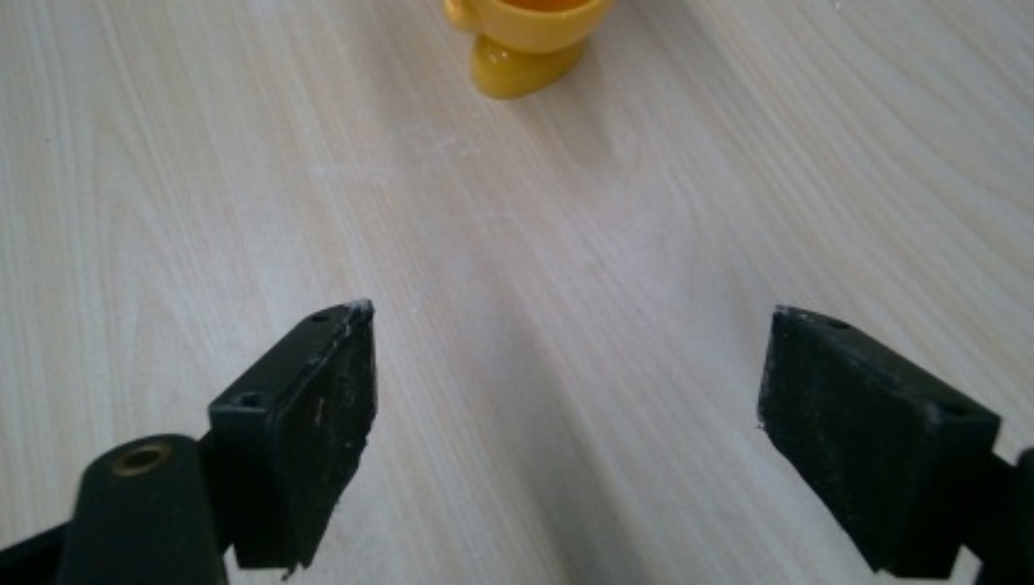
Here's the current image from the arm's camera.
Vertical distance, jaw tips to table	2.7 inches
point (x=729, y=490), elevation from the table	0.0 inches
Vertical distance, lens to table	7.0 inches
